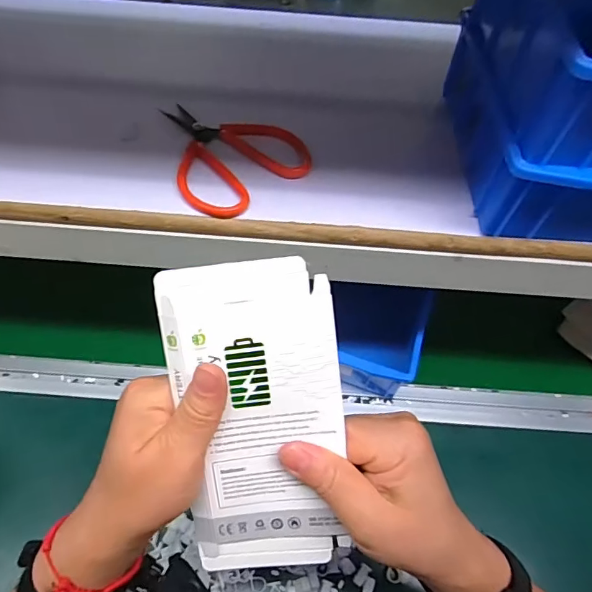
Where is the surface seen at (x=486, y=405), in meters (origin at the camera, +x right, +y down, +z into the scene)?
(0.207, 0.121, 0.512)

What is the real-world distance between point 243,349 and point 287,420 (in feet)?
0.149

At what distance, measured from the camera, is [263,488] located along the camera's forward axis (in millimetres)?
247

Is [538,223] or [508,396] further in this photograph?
[508,396]

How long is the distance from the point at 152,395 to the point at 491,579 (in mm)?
209

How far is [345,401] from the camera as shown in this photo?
1.651ft

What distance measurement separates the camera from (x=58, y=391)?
0.478 m

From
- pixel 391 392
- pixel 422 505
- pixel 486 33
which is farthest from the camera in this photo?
pixel 391 392

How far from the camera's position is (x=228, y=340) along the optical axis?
0.227 m

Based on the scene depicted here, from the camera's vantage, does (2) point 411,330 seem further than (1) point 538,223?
Yes

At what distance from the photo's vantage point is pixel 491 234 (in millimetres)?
329

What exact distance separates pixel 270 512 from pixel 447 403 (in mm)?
312

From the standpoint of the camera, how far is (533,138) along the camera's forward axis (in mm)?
276

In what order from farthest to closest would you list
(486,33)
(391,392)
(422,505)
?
(391,392), (486,33), (422,505)

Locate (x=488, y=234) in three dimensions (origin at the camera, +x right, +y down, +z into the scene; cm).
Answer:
(13.2, -4.1, 33.1)

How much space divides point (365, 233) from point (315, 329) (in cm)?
11.9

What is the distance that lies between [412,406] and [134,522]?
0.351 metres

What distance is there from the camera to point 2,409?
2.006 ft

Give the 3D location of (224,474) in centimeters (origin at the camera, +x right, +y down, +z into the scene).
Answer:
(-3.8, 9.6, 24.2)

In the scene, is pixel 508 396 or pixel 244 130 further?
pixel 508 396

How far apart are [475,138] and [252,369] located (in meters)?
0.245

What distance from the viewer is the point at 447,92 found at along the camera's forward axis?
418 millimetres

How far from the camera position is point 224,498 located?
0.804ft
